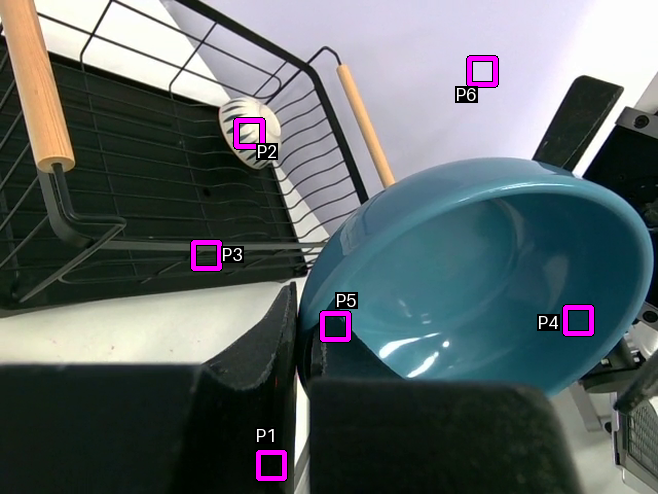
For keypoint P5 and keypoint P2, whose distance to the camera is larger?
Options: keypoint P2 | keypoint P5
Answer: keypoint P2
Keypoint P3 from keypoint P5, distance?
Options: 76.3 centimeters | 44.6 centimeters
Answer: 44.6 centimeters
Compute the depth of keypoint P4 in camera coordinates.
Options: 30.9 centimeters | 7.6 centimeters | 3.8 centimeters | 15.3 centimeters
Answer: 15.3 centimeters
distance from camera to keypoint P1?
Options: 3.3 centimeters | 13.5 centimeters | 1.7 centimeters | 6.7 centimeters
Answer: 6.7 centimeters
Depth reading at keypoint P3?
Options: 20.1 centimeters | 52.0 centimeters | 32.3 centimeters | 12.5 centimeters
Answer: 52.0 centimeters
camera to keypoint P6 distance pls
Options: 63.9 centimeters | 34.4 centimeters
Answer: 63.9 centimeters
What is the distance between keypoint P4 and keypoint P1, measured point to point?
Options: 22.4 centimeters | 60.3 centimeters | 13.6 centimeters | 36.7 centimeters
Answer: 13.6 centimeters
